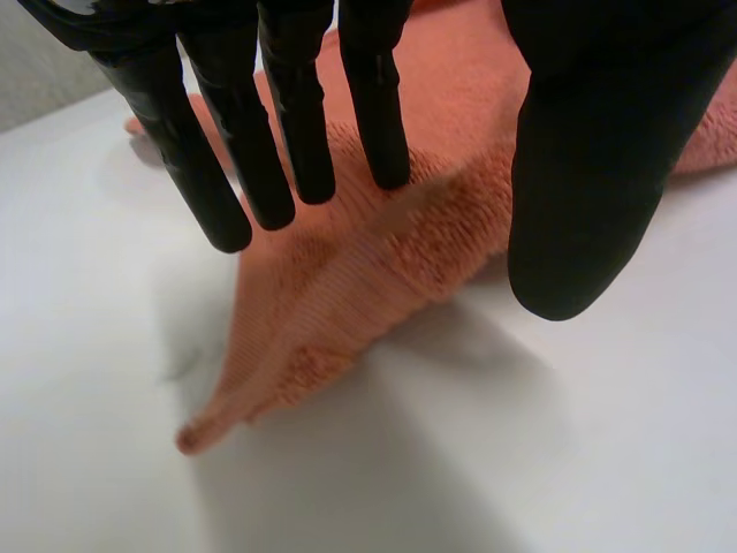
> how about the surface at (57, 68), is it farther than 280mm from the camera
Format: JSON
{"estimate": true}
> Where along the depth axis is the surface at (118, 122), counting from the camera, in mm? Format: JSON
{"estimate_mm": 466}
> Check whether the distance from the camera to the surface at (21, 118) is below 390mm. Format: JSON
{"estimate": false}
